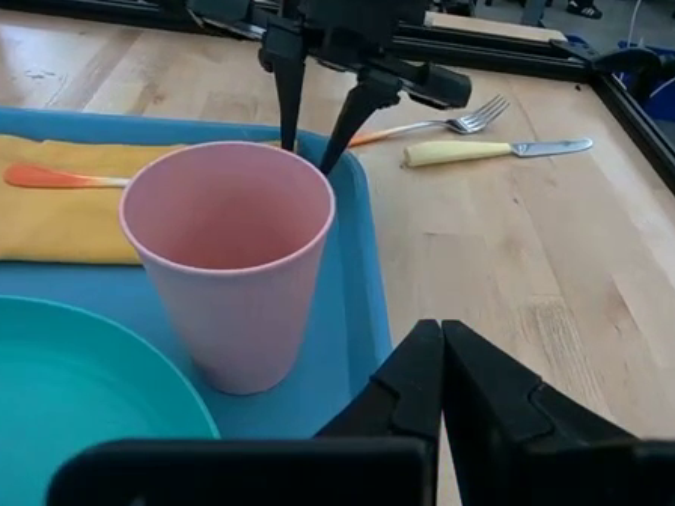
Which one is more in the foreground, the knife near (497, 152) or the point at (234, 264)? Return JSON.
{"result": "point at (234, 264)"}

Which one is more in the foreground, the point at (592, 312) or the fork near (466, 124)? Return JSON.
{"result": "point at (592, 312)"}

Which one is more in the foreground, the point at (409, 151) or the point at (296, 24)? Return JSON.
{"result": "point at (296, 24)"}

Which one is more in the foreground, the point at (610, 21) or the point at (561, 396)? Return JSON.
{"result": "point at (561, 396)"}

What distance is the point at (226, 205) from the camera at (inches)? A rough figure will do. Return JSON.
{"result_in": 10}

